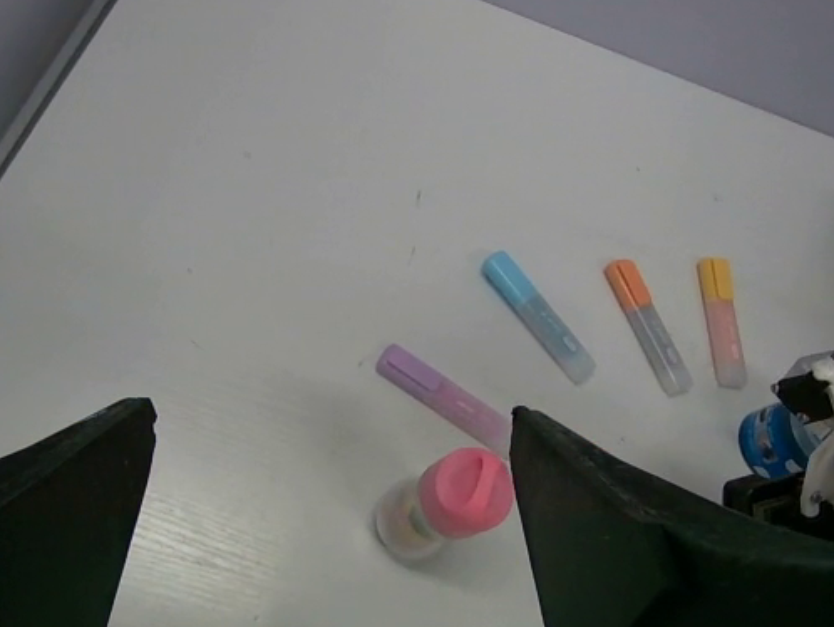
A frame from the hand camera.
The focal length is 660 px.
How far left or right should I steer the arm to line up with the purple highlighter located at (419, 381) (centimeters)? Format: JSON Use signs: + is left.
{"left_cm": -4.9}
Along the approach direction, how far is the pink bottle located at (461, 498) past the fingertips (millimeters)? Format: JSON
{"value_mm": 63}
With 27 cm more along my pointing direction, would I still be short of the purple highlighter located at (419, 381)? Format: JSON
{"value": false}
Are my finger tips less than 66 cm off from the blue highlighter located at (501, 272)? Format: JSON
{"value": true}
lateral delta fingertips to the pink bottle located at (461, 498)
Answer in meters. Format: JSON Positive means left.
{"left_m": -0.057}
